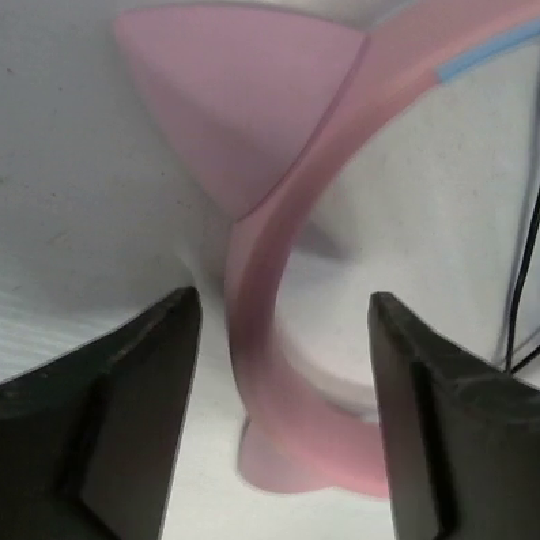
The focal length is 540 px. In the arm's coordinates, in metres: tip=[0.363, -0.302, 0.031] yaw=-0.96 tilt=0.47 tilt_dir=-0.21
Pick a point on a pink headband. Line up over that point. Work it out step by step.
Pink headband: pixel (267, 97)
Going straight down, the gripper lands at: (282, 301)
Error right in the picture ≈ -0.001 m
Error up in the picture ≈ 0.057 m
Picture right, in the arm's axes = (cos(yaw), sin(yaw)) = (cos(-0.96), sin(-0.96)) = (0.574, -0.819)
Picture up, in the arm's axes = (-sin(yaw), cos(yaw)) = (0.819, 0.574)
Move = error right * picture right + error up * picture up = -0.001 * (0.574, -0.819) + 0.057 * (0.819, 0.574) = (0.046, 0.034) m
New position = tip + move = (0.363, -0.302) + (0.046, 0.034) = (0.409, -0.268) m
Distance to move = sqrt(0.046^2 + 0.034^2) = 0.057 m
Lined up before the move (within 0.02 m)? 0.057 >= 0.02, so no
